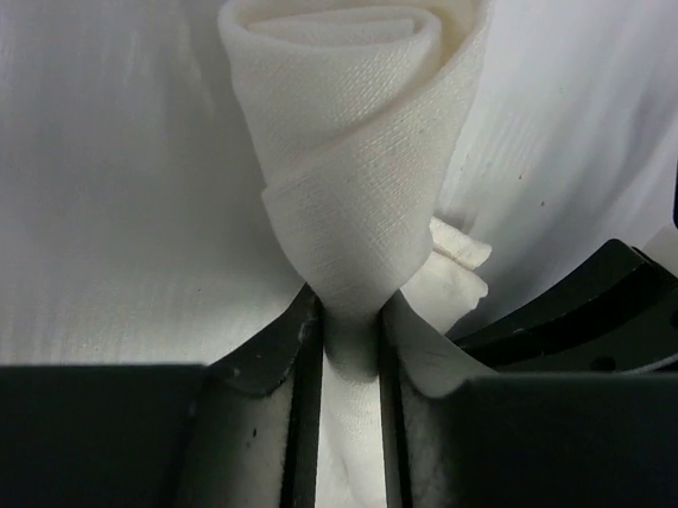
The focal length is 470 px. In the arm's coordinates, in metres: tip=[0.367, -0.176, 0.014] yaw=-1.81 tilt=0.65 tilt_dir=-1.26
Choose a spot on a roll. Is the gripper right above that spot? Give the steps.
Roll: at (352, 116)
Going straight down, the gripper lands at: (330, 266)
Offset right in the picture: about -0.009 m (as if seen from straight overhead; perspective puts the point's pixel right of the landing spot)
Offset up in the picture: about 0.061 m
Picture right, in the arm's axes = (cos(yaw), sin(yaw)) = (cos(-1.81), sin(-1.81)) = (-0.237, -0.972)
Picture up, in the arm's axes = (-sin(yaw), cos(yaw)) = (0.972, -0.237)
Move = offset right * picture right + offset up * picture up = -0.009 * (-0.237, -0.972) + 0.061 * (0.972, -0.237) = (0.061, -0.006) m
New position = tip + move = (0.367, -0.176) + (0.061, -0.006) = (0.428, -0.182) m
Distance to move = sqrt(0.061^2 + (-0.006)^2) = 0.061 m
Lined up (within 0.02 m)? 0.061 >= 0.02, so no
